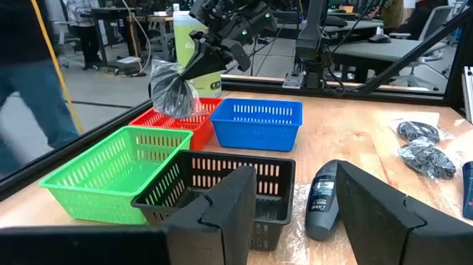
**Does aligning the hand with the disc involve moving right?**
nope

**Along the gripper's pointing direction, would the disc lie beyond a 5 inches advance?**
yep

